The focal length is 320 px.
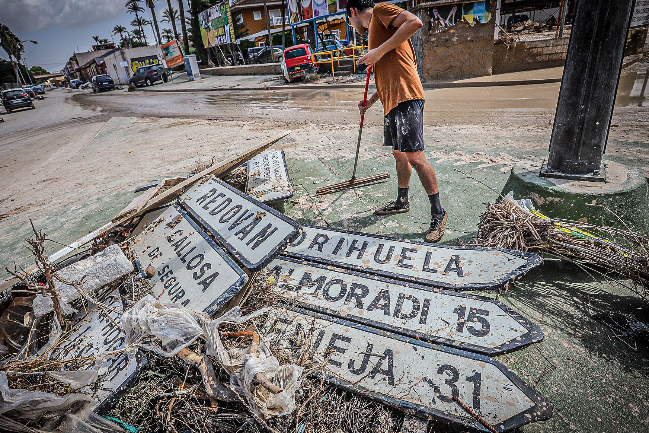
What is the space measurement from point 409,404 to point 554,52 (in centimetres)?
1389

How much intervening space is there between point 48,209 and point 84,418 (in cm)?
439

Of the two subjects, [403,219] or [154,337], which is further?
[403,219]

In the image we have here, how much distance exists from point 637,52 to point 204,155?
1462 centimetres

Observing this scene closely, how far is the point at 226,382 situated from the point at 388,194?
271 cm

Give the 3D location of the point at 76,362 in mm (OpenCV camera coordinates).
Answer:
(-1290, 757, 1552)

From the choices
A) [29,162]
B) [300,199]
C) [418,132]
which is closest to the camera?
[418,132]

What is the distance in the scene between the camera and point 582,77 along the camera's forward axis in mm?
2384

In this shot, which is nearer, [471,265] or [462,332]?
[462,332]

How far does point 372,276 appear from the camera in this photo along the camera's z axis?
2196 millimetres

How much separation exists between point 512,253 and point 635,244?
2.85 feet

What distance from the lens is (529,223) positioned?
2338 millimetres

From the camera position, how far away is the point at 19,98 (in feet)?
76.9

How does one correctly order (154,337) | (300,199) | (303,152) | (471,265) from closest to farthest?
(154,337)
(471,265)
(300,199)
(303,152)

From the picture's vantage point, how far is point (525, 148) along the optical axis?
4.52m

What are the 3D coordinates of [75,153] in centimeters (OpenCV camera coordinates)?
(-621, -155, 754)

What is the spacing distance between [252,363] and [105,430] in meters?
0.70

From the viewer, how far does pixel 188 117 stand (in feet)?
34.1

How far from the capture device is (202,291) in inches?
78.6

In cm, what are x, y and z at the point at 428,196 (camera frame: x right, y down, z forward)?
(97, -18, 304)

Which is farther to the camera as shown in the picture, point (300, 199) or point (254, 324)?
point (300, 199)

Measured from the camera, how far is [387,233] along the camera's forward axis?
2956mm

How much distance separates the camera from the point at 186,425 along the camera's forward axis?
1425 millimetres
